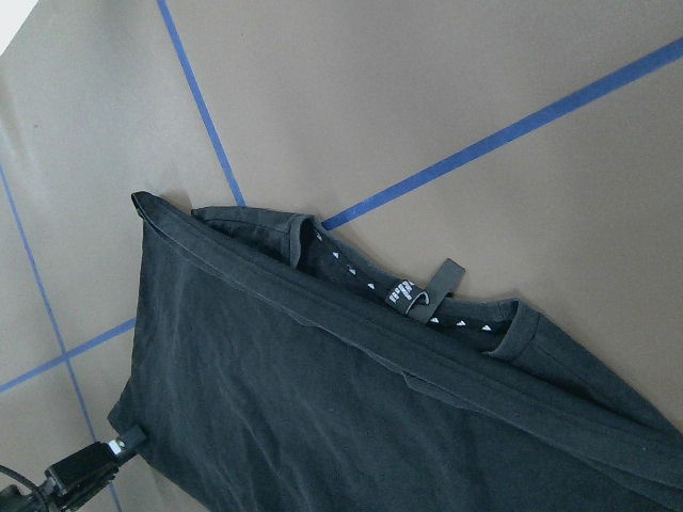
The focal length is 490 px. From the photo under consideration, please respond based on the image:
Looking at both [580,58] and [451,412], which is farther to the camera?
[451,412]

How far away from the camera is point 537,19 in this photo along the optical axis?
31.0 centimetres

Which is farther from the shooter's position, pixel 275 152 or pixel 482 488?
pixel 275 152

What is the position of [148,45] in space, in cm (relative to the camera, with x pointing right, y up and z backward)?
(-19.7, 21.2, -50.0)

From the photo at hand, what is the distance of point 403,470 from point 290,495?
5.09 inches

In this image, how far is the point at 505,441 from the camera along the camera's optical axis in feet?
1.165

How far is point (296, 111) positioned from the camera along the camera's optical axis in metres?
0.416

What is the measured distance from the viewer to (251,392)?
0.478 metres

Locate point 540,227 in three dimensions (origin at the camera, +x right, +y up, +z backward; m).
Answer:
(0.131, 0.018, -0.327)

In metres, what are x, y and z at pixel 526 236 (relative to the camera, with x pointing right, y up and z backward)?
(0.124, 0.012, -0.333)

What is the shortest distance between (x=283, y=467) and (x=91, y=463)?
23.4cm

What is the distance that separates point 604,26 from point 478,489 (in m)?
0.323

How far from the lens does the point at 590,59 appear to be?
0.298 metres

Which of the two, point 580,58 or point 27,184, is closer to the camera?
point 580,58

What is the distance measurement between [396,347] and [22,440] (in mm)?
729

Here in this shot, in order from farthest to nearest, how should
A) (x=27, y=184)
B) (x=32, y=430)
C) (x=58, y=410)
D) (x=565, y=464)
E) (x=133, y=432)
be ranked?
(x=32, y=430), (x=58, y=410), (x=27, y=184), (x=133, y=432), (x=565, y=464)

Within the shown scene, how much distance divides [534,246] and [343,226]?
0.150 meters

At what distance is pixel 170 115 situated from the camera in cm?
49.7

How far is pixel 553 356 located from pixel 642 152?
139 mm

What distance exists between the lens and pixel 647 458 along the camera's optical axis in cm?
30.0

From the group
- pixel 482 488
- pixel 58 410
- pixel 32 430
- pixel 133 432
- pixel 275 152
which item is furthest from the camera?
pixel 32 430

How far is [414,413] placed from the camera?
38.5 cm

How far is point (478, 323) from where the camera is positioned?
35.5 cm
